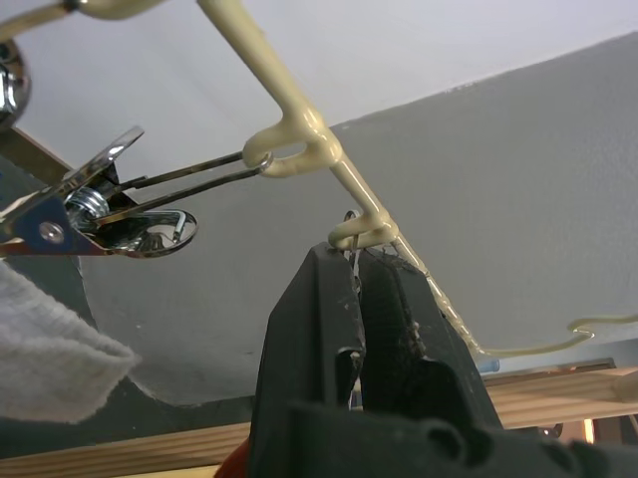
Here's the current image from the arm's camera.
point [469, 25] camera depth:
61.9 cm
distance from camera to point [289, 104]:
7.6 cm
less depth (point [252, 441] vs point [366, 213]):
Point [252, 441]
camera depth of point [488, 74]:
70.6 cm
point [493, 18] depth estimate:
60.5 cm
